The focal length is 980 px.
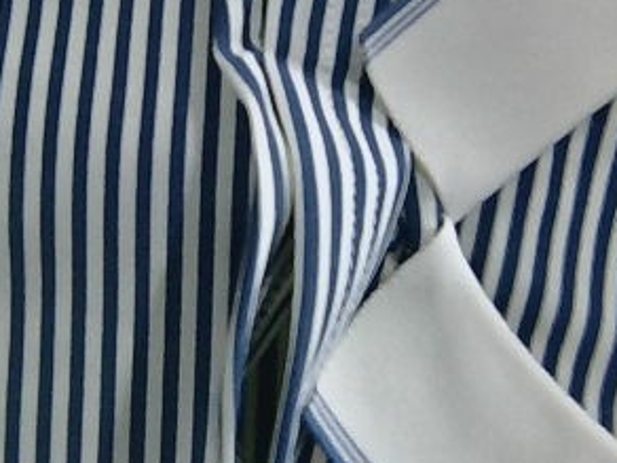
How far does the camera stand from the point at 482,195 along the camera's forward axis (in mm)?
199

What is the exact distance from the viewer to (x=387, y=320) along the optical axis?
19.3 cm

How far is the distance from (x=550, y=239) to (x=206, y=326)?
0.072 metres

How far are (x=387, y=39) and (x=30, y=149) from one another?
0.073m

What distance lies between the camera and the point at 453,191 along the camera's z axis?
0.196 metres

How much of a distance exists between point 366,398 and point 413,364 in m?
0.011

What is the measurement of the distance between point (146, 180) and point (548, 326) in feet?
0.281

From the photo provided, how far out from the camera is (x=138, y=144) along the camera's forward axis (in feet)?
0.618

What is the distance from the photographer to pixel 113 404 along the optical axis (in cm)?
18.9

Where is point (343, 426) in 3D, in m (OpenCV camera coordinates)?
(0.006, 0.036, 0.190)

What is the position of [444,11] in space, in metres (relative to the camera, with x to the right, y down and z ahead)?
(0.026, -0.043, 0.193)

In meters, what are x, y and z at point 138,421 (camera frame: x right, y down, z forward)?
(-0.033, 0.037, 0.190)

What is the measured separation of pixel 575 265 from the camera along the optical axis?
0.206 meters

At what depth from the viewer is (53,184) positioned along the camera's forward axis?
0.186 metres

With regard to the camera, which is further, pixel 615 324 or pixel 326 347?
pixel 615 324

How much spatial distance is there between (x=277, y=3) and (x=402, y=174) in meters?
0.041

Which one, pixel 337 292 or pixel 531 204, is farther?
pixel 531 204

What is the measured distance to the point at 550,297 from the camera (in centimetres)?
20.5

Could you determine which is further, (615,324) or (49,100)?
(615,324)

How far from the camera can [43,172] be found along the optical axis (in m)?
0.186
